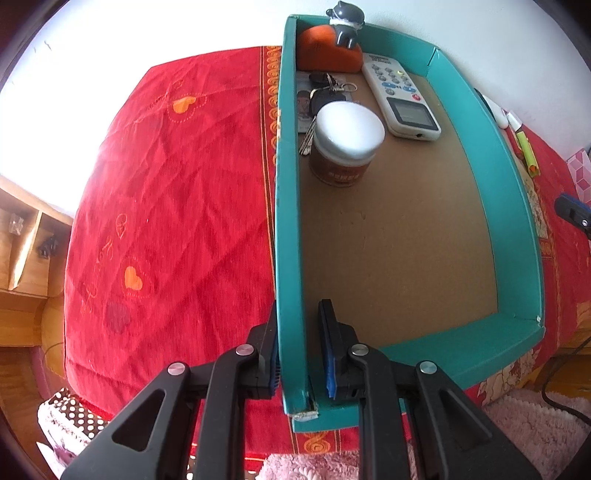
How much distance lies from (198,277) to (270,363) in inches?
3.21

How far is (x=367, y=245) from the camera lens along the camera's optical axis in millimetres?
142

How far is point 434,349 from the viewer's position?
11.9 cm

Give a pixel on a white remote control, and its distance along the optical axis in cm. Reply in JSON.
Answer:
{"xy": [400, 101], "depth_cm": 16.0}

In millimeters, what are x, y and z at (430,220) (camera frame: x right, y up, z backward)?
(97, 20, -150)

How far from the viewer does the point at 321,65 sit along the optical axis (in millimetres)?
170

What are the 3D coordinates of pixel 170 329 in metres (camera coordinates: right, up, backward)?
(-0.084, -0.053, -0.123)

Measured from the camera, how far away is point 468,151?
6.55 inches

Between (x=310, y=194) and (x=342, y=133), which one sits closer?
(x=342, y=133)

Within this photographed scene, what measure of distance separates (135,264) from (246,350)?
11.4 cm

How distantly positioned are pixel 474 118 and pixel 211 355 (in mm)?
293

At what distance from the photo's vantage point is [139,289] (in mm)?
127

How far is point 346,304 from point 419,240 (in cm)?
7.0

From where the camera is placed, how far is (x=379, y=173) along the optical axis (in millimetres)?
155

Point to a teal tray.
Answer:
[517, 229]

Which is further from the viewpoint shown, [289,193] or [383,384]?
[289,193]

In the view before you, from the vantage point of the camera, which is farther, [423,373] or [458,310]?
[458,310]

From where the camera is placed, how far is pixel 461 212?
6.08 inches

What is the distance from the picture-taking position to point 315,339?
0.413ft

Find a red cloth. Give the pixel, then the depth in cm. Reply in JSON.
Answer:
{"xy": [177, 206], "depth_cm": 14.2}

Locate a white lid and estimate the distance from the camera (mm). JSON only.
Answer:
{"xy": [345, 146], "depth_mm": 108}
